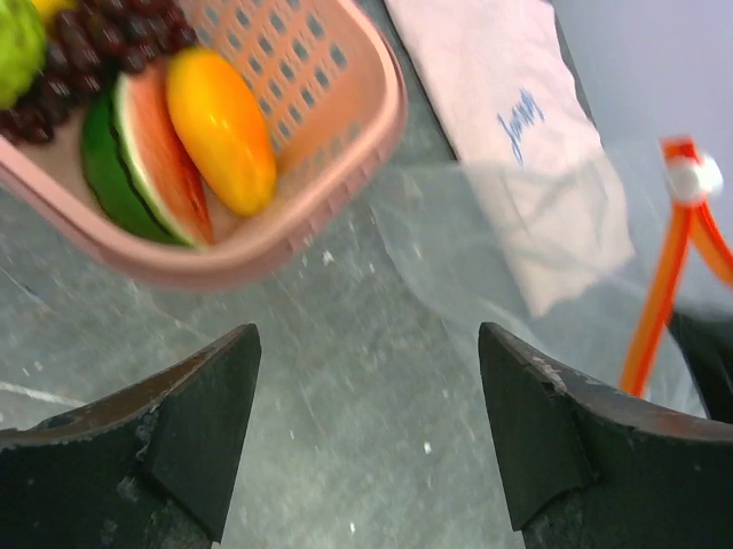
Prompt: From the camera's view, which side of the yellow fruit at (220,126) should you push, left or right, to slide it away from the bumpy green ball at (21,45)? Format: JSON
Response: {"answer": "left"}

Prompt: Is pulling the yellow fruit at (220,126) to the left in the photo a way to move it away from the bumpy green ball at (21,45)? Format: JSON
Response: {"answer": "no"}

